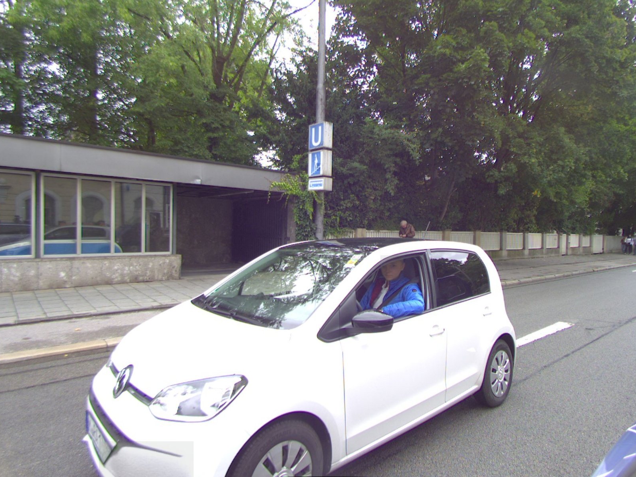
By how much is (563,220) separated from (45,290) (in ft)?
102

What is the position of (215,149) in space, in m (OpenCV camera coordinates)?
(-3.59, -3.00, 13.84)

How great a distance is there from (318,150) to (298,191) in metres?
1.34

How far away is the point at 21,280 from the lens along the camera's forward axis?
8.20m

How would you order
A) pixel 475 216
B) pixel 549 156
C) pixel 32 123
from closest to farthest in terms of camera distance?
pixel 32 123
pixel 549 156
pixel 475 216

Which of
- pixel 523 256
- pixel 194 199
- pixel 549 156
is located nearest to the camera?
pixel 194 199

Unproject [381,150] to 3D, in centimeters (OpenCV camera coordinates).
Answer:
(210, -280, 1299)

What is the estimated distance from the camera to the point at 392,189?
575 inches

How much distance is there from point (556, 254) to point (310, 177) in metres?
21.1

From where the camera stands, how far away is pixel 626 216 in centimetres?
3816

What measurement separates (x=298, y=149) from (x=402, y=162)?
3.51 metres

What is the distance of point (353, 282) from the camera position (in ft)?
14.3

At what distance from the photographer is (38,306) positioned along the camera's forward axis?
7.00 metres

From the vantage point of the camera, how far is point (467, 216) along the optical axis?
20.1 metres

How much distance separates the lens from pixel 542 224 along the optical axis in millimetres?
24932

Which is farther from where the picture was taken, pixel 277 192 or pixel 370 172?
pixel 370 172

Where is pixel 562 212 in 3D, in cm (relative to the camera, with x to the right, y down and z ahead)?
(1645, -172, 2624)

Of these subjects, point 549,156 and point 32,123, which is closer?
point 32,123

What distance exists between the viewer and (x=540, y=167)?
1360 centimetres

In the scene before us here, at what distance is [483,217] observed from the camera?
789 inches

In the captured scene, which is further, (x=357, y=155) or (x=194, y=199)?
(x=194, y=199)

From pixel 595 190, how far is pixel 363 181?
78.4 ft

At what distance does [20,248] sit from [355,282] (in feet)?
25.9
